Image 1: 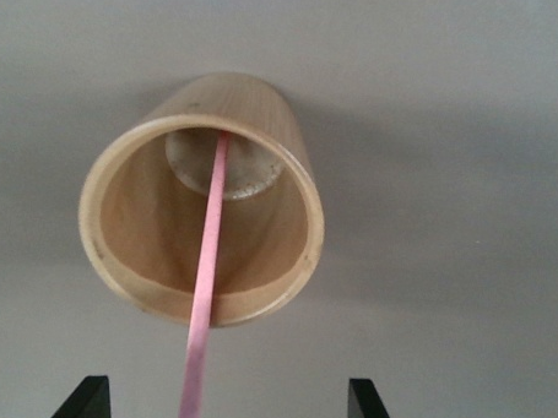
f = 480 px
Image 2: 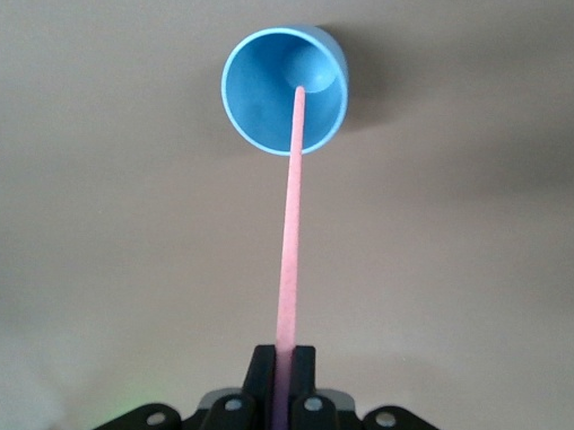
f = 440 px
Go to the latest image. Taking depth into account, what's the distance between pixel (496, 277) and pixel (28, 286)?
My estimate is 21.5 inches.
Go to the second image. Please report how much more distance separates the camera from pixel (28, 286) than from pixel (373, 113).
Close to 7.4 inches.
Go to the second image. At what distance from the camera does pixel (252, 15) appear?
Maybe 13.7 inches.
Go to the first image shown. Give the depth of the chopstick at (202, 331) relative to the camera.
The camera is 6.6 inches from the chopstick at (202, 331).
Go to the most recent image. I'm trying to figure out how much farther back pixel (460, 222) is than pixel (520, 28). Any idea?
That's about 3.5 inches.
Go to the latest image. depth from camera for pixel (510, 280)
It's about 16.6 inches away.
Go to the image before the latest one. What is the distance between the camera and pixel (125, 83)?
Roughly 10.4 inches from the viewpoint.
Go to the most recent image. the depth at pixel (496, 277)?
Around 16.6 inches.
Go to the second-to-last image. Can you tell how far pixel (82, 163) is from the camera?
I'd estimate 11.0 inches.
